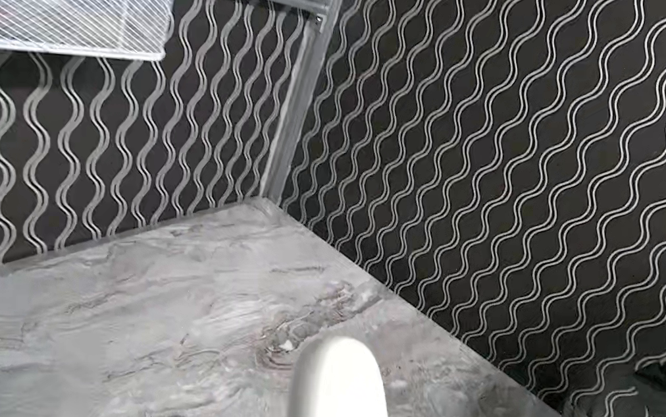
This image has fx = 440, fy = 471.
<question>Give me the range from the camera to pixel (428, 283). Answer in inches. Round it. Just the number.</question>
<answer>34</answer>
<question>Give me the range from the camera to the round white charging case at (339, 414). Answer in inches. Round it. Just the number.</question>
<answer>3</answer>
<question>Give me the range from the camera to pixel (382, 337). Answer in inches. Round it. Just the number.</question>
<answer>29</answer>
<question>Give me the range from the camera to pixel (185, 207). Answer in inches. Round it. Just the number.</question>
<answer>34</answer>
<question>Give me the range from the camera to pixel (204, 73). Answer in inches. Round it. Just the number.</question>
<answer>30</answer>
